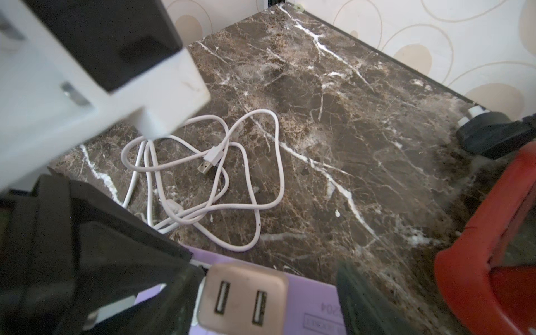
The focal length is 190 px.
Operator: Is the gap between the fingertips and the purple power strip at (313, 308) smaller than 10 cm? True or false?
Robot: true
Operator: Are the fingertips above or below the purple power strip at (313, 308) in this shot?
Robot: above
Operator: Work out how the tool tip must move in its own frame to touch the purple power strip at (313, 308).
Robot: 2.9 cm right / 4.2 cm down / 0.7 cm forward
